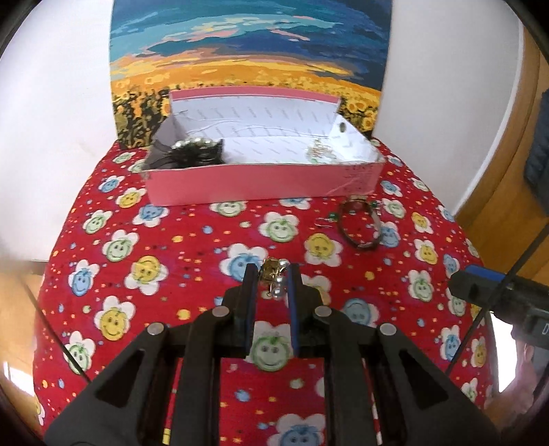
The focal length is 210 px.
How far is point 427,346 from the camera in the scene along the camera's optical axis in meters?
0.125

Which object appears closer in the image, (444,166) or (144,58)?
(144,58)

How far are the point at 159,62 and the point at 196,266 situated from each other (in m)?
0.301

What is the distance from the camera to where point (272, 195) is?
225 millimetres

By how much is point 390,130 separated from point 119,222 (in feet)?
1.883

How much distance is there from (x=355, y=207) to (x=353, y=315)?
12.6 cm

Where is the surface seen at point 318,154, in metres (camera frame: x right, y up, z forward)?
(0.068, 0.104, 0.307)

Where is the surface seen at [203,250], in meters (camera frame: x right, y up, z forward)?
(-0.061, -0.024, 0.177)

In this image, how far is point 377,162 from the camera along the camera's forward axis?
0.221m

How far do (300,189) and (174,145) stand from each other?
0.527 ft

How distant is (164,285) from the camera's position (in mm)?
150

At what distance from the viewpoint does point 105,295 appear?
0.424 feet

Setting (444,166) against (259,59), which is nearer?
(259,59)

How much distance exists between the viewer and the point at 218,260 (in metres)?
0.172

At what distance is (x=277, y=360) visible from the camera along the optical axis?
122 millimetres

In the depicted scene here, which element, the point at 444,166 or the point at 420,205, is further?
the point at 444,166

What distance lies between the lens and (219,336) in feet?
0.230

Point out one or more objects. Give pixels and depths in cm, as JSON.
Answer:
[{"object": "red cloth", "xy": [192, 247], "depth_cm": 17.6}, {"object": "pink box", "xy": [261, 182], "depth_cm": 20.7}, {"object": "small gold-and-silver trinket", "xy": [274, 279], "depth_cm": 12.4}]
